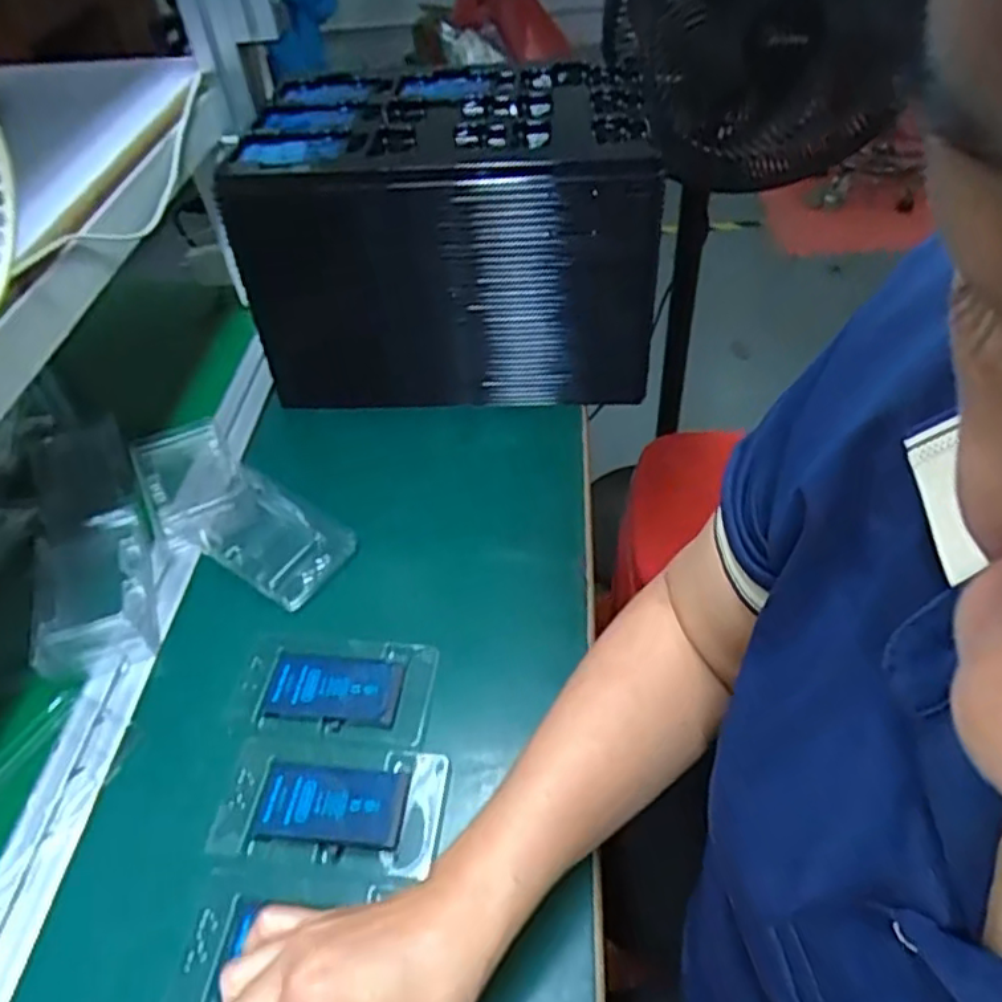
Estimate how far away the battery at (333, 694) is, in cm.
50.9
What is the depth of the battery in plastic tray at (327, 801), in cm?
45.0
